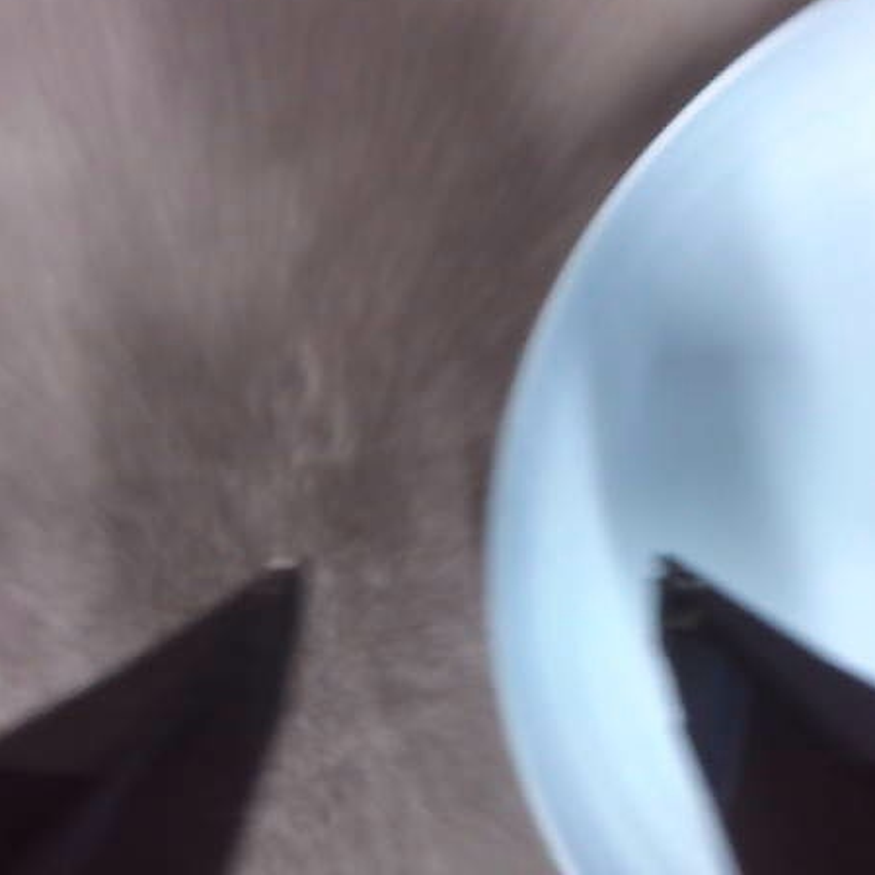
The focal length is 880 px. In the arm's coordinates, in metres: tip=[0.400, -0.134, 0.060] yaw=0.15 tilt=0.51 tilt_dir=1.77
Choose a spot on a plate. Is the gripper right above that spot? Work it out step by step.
Plate: pixel (835, 388)
Where the gripper would land: (483, 580)
Error right in the picture ≈ 0.067 m
Error up in the picture ≈ 0.035 m
Picture right, in the arm's axes = (cos(yaw), sin(yaw)) = (cos(0.15), sin(0.15)) = (0.989, 0.149)
Picture up, in the arm's axes = (-sin(yaw), cos(yaw)) = (-0.149, 0.989)
Move = error right × picture right + error up × picture up = 0.067 × (0.989, 0.149) + 0.035 × (-0.149, 0.989) = (0.061, 0.045) m
Target = tip + move = (0.400, -0.134) + (0.061, 0.045) = (0.461, -0.089) m
Distance to move = √(0.061² + 0.045²) = 0.076 m
Lined up (within 0.02 m)? 0.076 ≥ 0.02, so no
